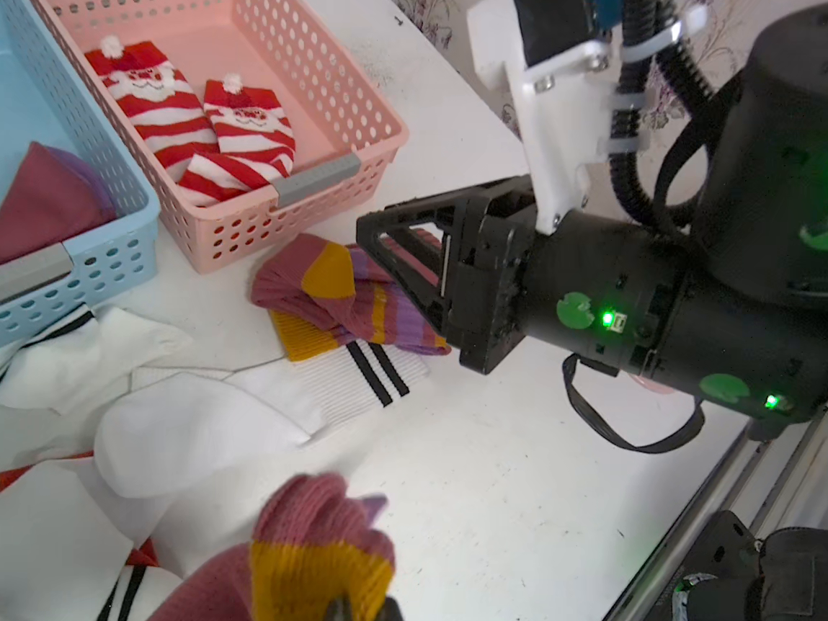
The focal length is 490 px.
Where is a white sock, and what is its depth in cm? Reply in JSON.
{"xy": [87, 349], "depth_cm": 32.1}
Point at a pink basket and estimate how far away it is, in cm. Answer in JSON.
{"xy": [226, 19], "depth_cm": 54.0}
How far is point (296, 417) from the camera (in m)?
0.369
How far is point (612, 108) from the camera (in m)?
0.183
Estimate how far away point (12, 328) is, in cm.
32.4
